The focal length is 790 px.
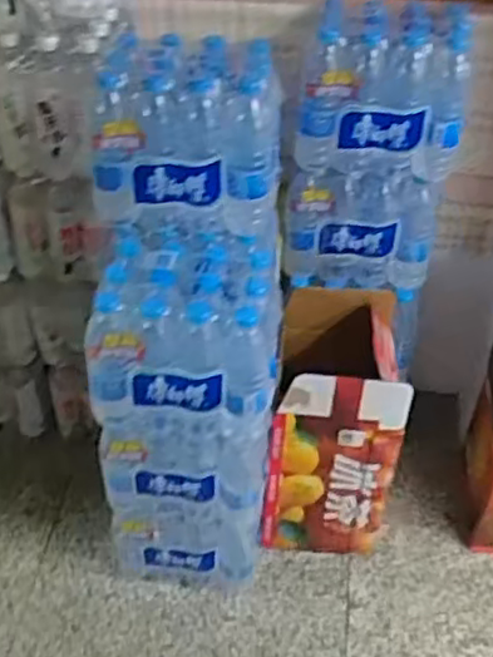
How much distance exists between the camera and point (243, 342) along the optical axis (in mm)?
1083

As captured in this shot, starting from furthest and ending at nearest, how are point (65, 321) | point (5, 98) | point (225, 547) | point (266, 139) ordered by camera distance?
point (65, 321)
point (225, 547)
point (5, 98)
point (266, 139)

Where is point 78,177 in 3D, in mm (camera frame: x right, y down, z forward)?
(-279, -250, 1296)

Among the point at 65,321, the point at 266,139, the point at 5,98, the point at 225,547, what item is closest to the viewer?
the point at 266,139

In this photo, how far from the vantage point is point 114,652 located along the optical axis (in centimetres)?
138.0

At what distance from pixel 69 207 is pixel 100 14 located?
1.042ft

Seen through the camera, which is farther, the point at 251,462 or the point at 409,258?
the point at 409,258

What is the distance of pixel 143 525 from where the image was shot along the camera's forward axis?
53.15 inches

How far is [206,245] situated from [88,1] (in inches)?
16.28

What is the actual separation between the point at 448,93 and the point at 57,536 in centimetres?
109.4

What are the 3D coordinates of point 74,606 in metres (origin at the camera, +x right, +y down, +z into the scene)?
(-0.316, 0.508, 1.438)

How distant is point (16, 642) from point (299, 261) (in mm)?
843

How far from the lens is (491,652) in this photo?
1.402 m

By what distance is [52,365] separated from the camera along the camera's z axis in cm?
159.0

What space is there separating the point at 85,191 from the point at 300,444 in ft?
1.829

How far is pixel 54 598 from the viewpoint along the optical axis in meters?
1.447

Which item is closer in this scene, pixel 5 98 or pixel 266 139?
pixel 266 139

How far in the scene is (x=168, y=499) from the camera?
126.2 cm

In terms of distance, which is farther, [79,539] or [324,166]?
[79,539]

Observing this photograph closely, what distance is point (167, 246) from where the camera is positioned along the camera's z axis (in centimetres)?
113.0

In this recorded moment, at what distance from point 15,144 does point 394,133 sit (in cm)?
60.6

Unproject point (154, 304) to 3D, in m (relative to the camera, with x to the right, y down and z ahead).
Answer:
(-0.123, -0.033, 1.053)

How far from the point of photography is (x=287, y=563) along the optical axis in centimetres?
151.9
